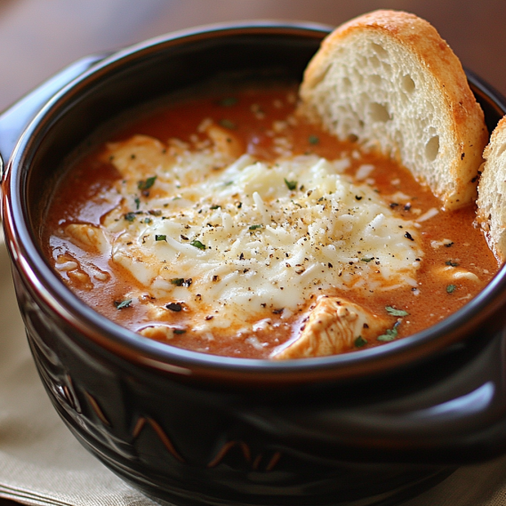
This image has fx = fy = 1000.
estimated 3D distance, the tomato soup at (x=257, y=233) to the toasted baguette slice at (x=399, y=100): 5.8 cm
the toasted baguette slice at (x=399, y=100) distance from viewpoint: 26.7 cm
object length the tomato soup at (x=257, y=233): 10.9 cm
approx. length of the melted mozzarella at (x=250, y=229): 7.6 cm
